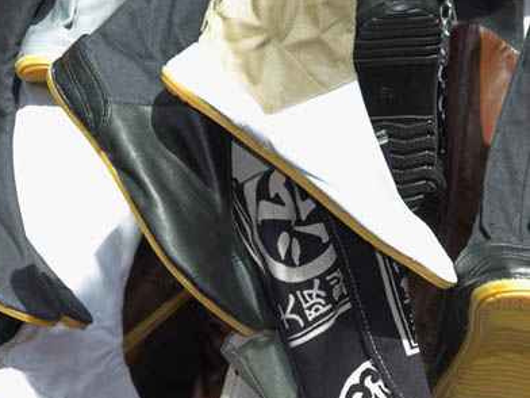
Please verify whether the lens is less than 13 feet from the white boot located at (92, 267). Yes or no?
Yes.
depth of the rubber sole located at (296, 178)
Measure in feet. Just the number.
4.7
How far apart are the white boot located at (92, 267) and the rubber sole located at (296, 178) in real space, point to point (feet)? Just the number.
1.0
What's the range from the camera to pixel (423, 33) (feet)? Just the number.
4.8
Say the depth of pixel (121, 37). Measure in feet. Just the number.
5.0
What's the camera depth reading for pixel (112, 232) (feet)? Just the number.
5.6
